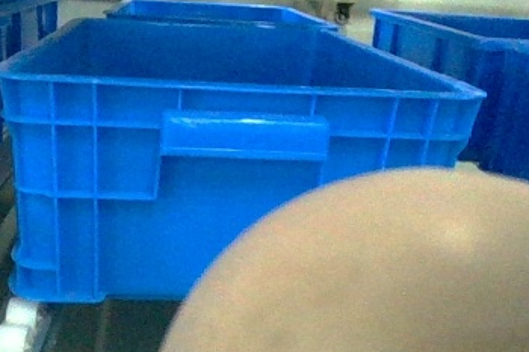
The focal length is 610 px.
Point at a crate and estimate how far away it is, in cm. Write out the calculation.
Pixel: (163, 135)
Endpoints: (16, 163), (461, 147)
Size in pixels = √((461 - 16)² + (163 - 147)²) = 445 px
Real size ≈ 29.5 cm
Distance from the camera = focal length × real size / size in pixels = 610 × 29.5 / 445 = 40.4 cm
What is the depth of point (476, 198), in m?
0.075
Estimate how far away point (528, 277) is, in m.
0.067
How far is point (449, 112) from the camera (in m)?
0.394
